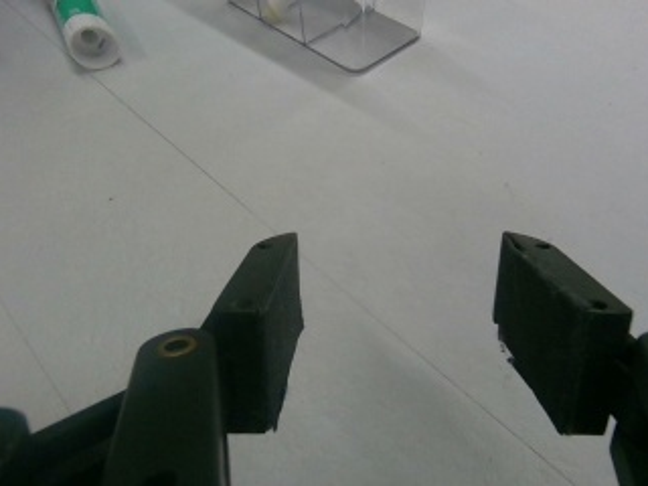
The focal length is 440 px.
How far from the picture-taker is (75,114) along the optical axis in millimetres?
238

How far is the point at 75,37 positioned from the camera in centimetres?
24.5

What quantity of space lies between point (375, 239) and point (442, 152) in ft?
0.195

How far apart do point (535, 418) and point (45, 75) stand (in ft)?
0.975

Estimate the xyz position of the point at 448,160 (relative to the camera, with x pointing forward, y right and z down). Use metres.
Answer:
(0.201, 0.058, -0.038)

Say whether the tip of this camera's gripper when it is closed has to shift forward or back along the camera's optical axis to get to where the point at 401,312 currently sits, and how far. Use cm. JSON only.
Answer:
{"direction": "forward", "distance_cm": 4.8}

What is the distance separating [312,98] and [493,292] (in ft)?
0.452

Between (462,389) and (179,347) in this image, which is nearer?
(179,347)

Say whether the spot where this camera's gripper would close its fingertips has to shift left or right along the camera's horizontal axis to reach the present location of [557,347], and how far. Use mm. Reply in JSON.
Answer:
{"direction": "right", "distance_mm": 22}

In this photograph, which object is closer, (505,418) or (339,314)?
(505,418)

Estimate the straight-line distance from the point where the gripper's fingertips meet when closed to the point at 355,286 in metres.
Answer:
0.057

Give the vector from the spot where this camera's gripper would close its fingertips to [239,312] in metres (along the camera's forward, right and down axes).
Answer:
(-0.039, -0.031, 0.005)

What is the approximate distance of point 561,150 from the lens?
7.85 inches

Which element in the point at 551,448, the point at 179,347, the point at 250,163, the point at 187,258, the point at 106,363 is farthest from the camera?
the point at 250,163

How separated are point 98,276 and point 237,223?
57mm

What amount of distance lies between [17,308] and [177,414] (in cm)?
15.3

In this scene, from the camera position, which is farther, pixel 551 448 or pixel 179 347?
pixel 551 448

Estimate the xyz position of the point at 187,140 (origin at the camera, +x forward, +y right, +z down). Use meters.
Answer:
(0.221, -0.066, -0.050)

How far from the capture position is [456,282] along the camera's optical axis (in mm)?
165

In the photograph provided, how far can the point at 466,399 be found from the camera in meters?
0.140

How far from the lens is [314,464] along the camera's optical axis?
13.4 centimetres

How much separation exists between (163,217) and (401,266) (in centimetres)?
10.3

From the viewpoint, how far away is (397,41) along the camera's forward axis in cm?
24.7

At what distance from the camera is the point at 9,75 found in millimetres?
262

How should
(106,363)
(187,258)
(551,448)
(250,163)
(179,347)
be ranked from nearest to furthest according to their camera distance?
(179,347) < (551,448) < (106,363) < (187,258) < (250,163)

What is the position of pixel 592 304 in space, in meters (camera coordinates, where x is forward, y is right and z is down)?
(0.067, 0.043, 0.010)

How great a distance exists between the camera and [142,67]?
0.258m
